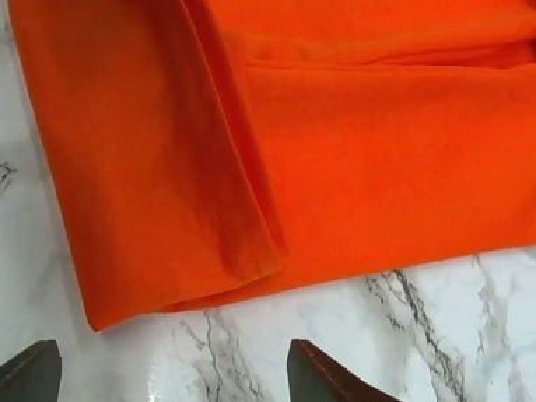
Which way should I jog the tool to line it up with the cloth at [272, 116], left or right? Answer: right
